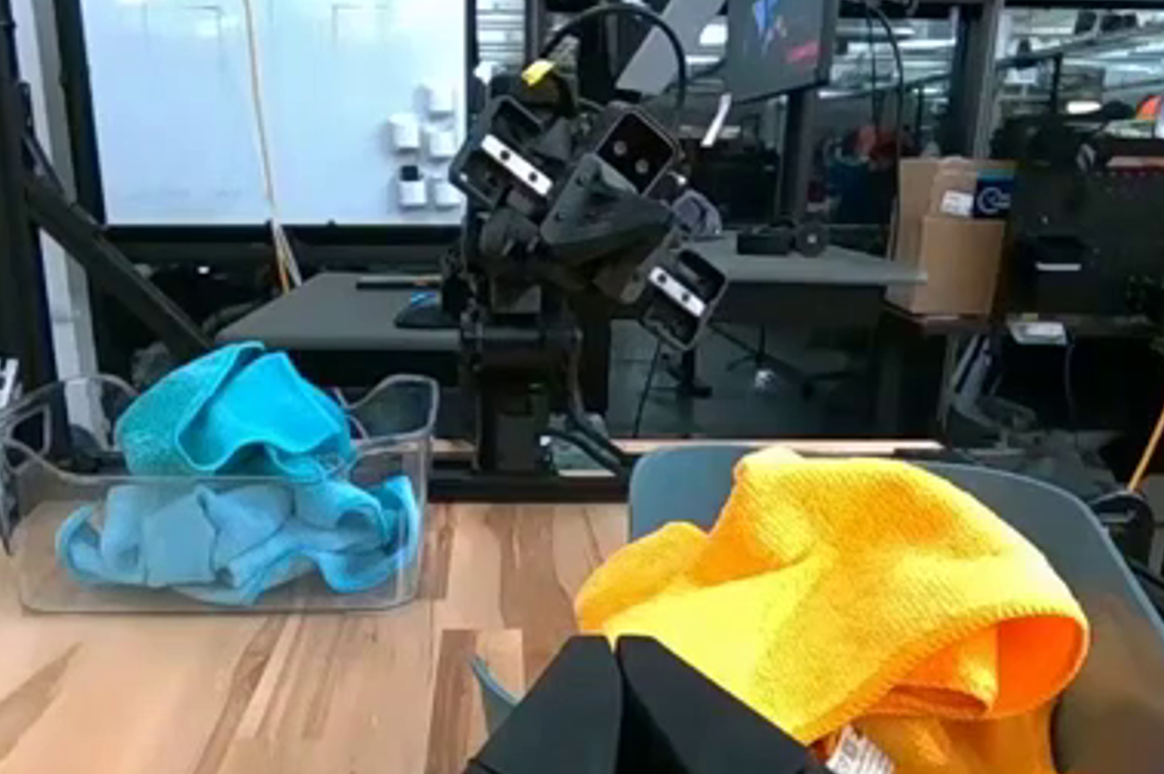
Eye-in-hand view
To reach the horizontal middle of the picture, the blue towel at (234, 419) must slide right.
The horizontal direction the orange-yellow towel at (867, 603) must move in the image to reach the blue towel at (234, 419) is left.
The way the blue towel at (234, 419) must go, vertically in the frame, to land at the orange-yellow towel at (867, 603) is down.
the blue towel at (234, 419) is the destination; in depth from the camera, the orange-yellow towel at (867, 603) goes farther
